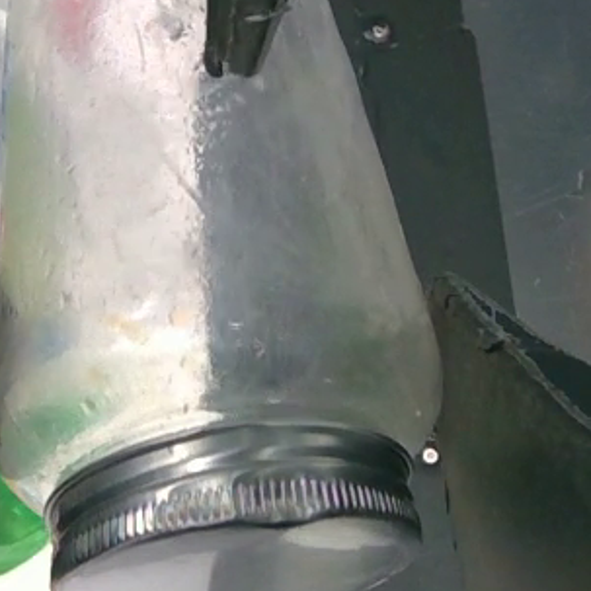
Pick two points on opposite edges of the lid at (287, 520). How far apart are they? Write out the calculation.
Physical size ≈ 4.8 cm
Edge pixels: (53, 538), (415, 511)
Size in the image = √((415 - 53)² + (538 - 511)²) = 363 px
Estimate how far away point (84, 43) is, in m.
0.14
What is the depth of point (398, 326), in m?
0.12
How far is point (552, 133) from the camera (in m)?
0.49
